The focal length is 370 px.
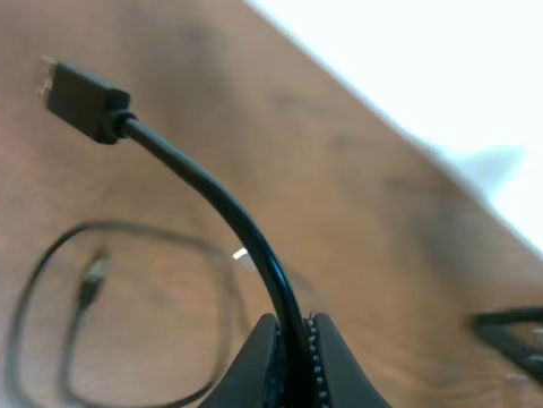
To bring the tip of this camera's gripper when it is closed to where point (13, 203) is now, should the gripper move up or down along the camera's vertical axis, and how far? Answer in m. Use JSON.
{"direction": "up", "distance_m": 0.034}

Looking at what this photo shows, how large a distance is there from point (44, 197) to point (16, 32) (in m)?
0.129

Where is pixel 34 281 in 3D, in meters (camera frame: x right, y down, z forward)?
(-0.168, 0.055, 0.271)

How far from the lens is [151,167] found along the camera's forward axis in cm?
32.9

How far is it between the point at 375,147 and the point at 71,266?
0.384 m

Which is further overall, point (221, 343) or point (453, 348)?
point (453, 348)

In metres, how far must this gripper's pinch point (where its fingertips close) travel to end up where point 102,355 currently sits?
0.247

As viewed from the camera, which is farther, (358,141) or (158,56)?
(358,141)

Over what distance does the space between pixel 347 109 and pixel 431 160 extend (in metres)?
0.188

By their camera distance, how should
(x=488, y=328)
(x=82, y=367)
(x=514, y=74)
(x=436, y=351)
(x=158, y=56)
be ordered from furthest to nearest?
(x=436, y=351) → (x=514, y=74) → (x=158, y=56) → (x=488, y=328) → (x=82, y=367)

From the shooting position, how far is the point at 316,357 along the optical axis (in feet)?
0.251

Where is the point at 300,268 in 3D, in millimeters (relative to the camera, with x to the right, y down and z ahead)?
(32, 69, 399)

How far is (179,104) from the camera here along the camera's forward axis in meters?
0.354

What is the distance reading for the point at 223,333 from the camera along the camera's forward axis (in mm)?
340

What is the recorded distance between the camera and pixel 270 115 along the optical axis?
41.1 centimetres

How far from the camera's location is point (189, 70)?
1.196 ft

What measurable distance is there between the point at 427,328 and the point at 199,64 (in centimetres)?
44.5

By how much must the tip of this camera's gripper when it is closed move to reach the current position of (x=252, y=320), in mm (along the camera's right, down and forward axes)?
(-23, 79, 263)

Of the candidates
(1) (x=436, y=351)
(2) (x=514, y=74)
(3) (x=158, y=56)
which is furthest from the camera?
(1) (x=436, y=351)

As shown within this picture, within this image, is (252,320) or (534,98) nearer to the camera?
(252,320)

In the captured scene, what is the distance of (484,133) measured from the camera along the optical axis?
0.506 meters

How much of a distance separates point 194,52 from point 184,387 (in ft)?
1.018

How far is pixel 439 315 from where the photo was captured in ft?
1.702

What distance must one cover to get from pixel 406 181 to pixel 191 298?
35.3 cm

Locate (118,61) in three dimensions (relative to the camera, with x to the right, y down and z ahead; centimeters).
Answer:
(-13.3, -12.4, 32.8)

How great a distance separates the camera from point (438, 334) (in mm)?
512

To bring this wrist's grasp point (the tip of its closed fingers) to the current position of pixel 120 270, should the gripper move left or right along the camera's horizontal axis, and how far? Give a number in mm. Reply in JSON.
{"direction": "left", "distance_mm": 126}
